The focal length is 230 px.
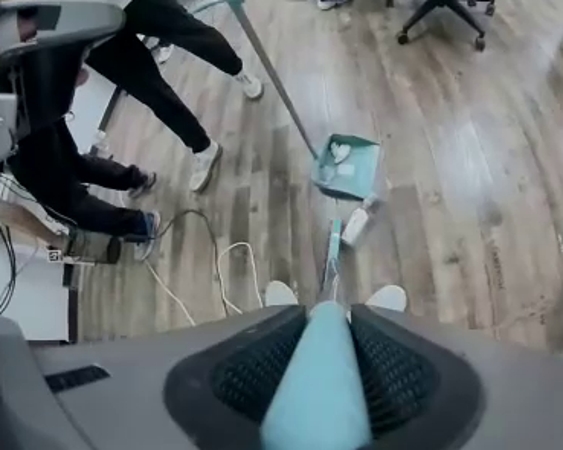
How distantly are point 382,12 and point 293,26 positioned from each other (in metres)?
0.596

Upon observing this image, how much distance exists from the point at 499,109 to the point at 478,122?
0.134 meters

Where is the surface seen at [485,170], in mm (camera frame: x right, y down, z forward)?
(728, -181, 608)

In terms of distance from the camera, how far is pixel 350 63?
954 millimetres

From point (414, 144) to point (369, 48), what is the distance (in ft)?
2.104

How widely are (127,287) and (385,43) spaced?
203.6 cm

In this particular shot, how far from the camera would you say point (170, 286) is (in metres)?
1.172

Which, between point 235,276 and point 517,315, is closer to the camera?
point 517,315

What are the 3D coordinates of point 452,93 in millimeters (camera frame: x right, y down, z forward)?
(705, -547, 697)

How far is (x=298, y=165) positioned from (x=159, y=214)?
2.900 feet

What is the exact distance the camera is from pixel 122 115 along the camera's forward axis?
1988mm

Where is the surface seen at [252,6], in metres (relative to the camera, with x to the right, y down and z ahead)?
(-0.358, -1.886, 1.534)

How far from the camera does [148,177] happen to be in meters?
1.412

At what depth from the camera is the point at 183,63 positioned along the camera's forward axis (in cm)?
171.7

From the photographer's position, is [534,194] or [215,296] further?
[215,296]

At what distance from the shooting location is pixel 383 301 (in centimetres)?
70.0

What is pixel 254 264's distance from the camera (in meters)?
0.969

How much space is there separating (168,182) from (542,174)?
6.019 ft

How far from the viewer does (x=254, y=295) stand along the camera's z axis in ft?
3.098

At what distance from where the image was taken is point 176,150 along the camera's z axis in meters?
1.392

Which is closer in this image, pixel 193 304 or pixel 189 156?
pixel 193 304
